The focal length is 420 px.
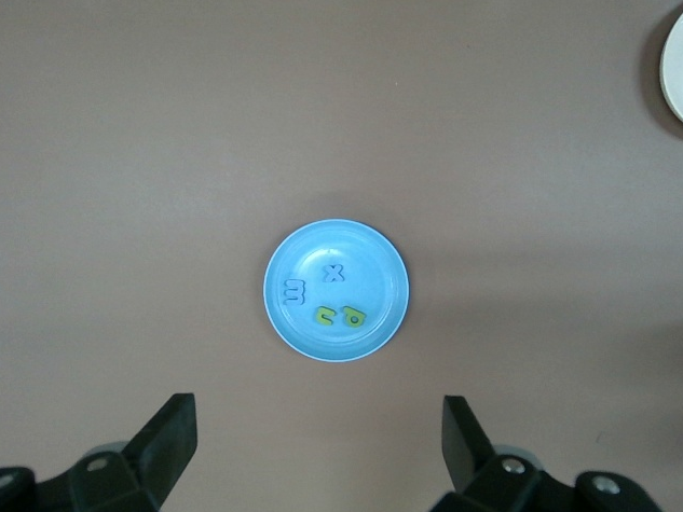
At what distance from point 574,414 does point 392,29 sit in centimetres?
61.6

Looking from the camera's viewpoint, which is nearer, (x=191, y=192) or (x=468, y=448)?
(x=468, y=448)

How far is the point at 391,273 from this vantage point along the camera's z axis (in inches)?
23.22

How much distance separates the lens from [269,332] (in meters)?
0.61

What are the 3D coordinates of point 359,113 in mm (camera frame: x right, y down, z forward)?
(26, -197, 580)

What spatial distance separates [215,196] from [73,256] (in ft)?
0.72

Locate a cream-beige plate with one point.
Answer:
[677,63]

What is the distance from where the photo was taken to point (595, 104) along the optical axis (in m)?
0.58

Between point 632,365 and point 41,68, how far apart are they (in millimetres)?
942

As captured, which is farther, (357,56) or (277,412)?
(277,412)

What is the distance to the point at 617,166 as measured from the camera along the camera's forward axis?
58.6 centimetres

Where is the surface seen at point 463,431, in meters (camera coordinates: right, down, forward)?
(0.036, 0.052, 0.123)

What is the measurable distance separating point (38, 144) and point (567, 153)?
74.0 cm

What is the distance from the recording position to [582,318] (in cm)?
60.4

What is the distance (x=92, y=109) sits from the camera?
0.58 meters

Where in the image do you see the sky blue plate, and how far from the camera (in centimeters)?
[364, 284], 59.6 centimeters

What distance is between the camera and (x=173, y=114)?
0.58 meters

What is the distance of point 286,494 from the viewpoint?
62.7 centimetres

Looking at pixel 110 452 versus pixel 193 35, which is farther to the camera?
pixel 193 35
